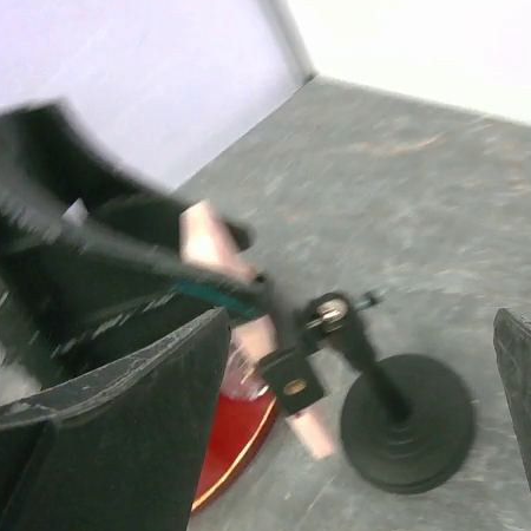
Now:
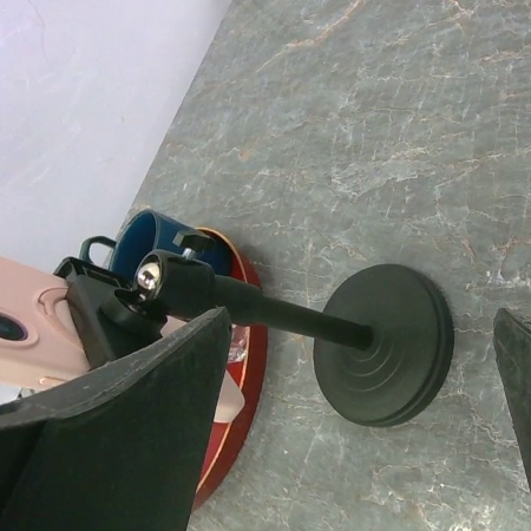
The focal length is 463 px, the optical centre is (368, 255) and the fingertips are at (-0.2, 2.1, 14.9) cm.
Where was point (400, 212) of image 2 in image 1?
[445, 318]
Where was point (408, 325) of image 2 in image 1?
[442, 411]
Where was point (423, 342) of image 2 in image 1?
[452, 429]
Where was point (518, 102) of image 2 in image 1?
out of view
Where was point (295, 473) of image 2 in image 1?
[295, 518]
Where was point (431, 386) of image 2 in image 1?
[452, 467]
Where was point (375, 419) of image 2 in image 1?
[394, 484]
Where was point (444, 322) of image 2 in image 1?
[471, 417]
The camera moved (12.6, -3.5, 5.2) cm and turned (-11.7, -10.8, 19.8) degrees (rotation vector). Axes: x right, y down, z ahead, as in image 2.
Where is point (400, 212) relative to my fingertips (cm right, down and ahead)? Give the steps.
Match in image 1: (445, 318)
Lens distortion: small
Without the rotation = (445, 318) rotated by (11.7, 10.8, -19.8) degrees = (539, 178)
Disparity in x = 539 - 400 = 139 px
Pixels from centre = 539 - 368 = 171 px
Depth = (focal length * move right - pixels from centre * move ahead) / disparity = (463 * 12.6 - 171 * 5.2) / 139 = (5833.8 - 889.2) / 139 = 4944.6 / 139 = 35.6 cm
Right of the camera = (x - centre x) * depth / focal length = (400 - 368) * 35.6 / 463 = 2.5 cm
Down from the camera = (y - centre y) * depth / focal length = (212 - 255) * 35.6 / 463 = -3.3 cm
From the fingertips = (right, down, depth) - fingertips = (2.5, -3.3, 35.6) - (-0.2, 2.1, 14.9) = (2.7, -5.4, 20.7) cm
Would closing now pinch that exact spot? no
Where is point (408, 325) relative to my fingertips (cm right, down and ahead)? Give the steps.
Match in image 1: (442, 411)
Lens distortion: small
Without the rotation = (442, 411) rotated by (11.7, 10.8, -19.8) degrees = (563, 269)
Disparity in x = 563 - 408 = 155 px
Pixels from centre = 563 - 368 = 195 px
Depth = (focal length * move right - pixels from centre * move ahead) / disparity = (463 * 12.6 - 195 * 5.2) / 155 = (5833.8 - 1014) / 155 = 4819.8 / 155 = 31.1 cm
Right of the camera = (x - centre x) * depth / focal length = (408 - 368) * 31.1 / 463 = 2.7 cm
Down from the camera = (y - centre y) * depth / focal length = (325 - 255) * 31.1 / 463 = 4.7 cm
From the fingertips = (right, down, depth) - fingertips = (2.7, 4.7, 31.1) - (-0.2, 2.1, 14.9) = (2.9, 2.6, 16.2) cm
Would closing now pinch that exact spot? no
